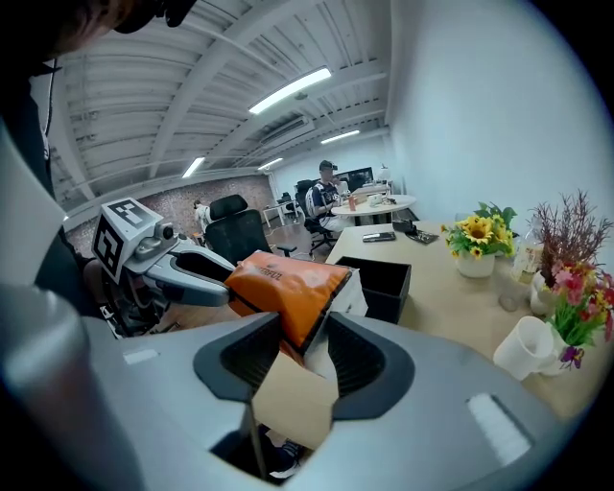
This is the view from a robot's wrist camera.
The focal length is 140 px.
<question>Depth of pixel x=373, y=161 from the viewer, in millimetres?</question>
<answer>That's 4415 mm.</answer>
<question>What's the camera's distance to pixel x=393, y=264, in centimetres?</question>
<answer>34.4 cm, roughly.</answer>
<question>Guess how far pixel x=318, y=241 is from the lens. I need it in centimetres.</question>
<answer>About 278.0 cm.</answer>
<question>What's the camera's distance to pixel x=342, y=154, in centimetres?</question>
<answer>466.5 cm.</answer>
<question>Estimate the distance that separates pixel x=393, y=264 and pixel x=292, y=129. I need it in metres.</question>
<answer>Roughly 4.166 m in a straight line.</answer>
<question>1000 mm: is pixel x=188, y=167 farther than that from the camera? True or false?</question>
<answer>true</answer>
